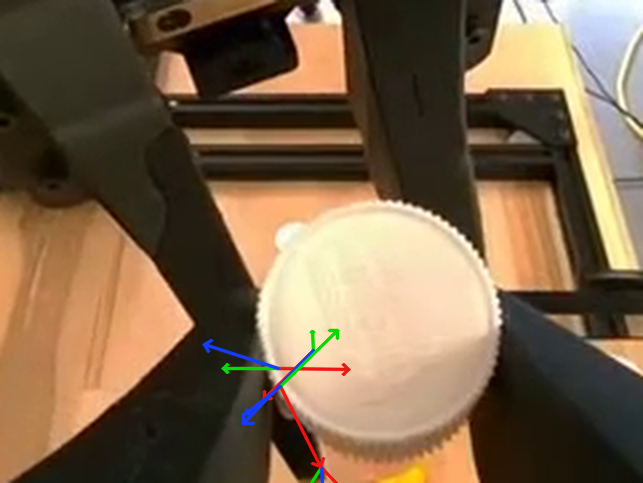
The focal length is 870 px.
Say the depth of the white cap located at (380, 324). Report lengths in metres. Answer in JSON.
{"result_m": 0.090}
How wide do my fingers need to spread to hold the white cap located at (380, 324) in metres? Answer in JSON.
{"result_m": 0.025}
